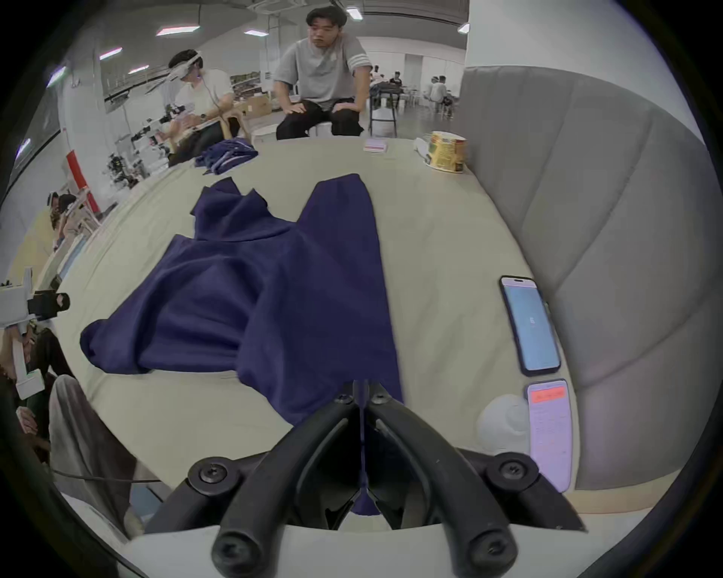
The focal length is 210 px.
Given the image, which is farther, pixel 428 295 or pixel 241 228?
pixel 241 228

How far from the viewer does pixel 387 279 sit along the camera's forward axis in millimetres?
300

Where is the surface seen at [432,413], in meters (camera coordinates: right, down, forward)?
(0.075, 0.130, 0.194)

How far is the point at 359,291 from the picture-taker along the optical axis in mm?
273

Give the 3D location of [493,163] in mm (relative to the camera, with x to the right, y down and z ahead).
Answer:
(340, -327, 425)

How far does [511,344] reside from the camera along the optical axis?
0.237 m

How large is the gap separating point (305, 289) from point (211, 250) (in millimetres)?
213

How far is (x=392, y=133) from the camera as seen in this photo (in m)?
2.446

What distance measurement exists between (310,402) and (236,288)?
0.574ft

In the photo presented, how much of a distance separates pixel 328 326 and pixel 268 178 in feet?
1.634

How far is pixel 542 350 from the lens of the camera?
218mm

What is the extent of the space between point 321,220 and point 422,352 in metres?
0.270

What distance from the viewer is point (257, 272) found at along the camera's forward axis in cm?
28.2

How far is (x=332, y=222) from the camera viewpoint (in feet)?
1.163

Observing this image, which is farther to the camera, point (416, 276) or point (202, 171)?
point (202, 171)

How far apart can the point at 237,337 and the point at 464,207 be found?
1.614 feet

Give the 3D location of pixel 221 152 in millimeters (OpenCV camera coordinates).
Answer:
(-553, -543, 615)

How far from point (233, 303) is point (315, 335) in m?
0.116

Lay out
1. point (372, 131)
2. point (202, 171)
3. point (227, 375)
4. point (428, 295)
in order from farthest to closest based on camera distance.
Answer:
point (372, 131) → point (202, 171) → point (428, 295) → point (227, 375)

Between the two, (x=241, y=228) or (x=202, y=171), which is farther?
(x=202, y=171)

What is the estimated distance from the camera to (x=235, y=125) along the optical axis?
99.4cm

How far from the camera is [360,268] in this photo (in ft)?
0.976

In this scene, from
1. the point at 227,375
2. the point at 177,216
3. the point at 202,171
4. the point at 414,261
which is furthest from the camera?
the point at 202,171
